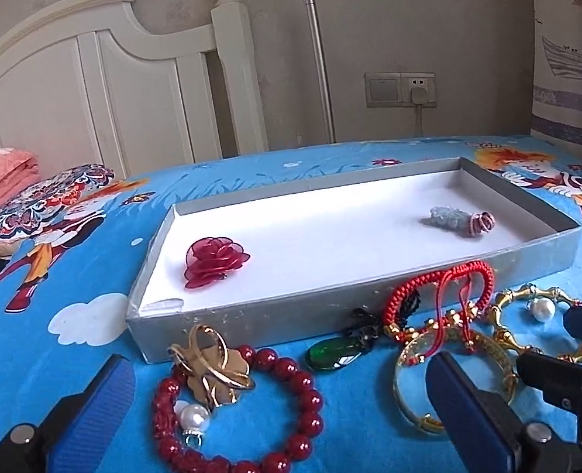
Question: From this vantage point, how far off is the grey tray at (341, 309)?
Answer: 18.0 centimeters.

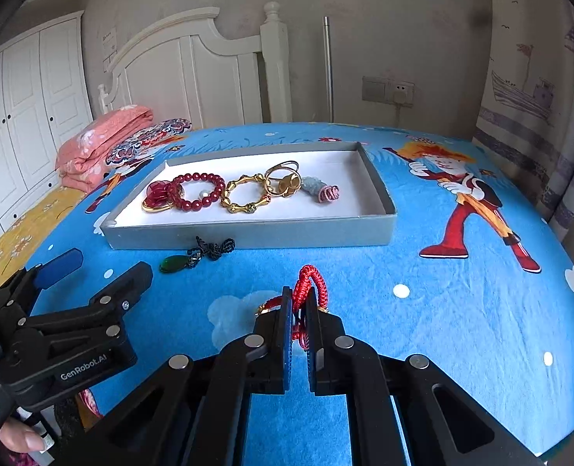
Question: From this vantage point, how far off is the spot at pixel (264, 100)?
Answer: 83.3 centimeters.

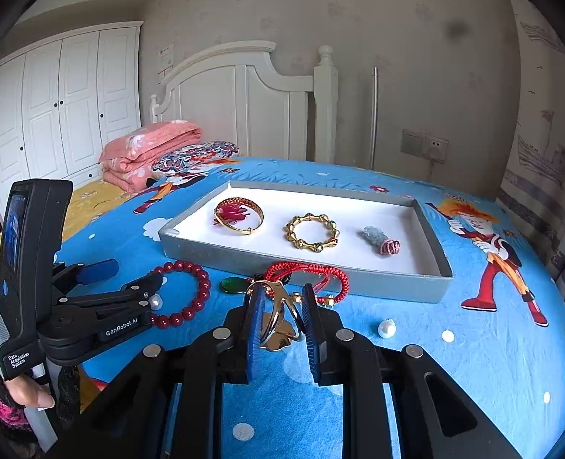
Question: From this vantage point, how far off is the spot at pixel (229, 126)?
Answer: 110.1 centimeters.

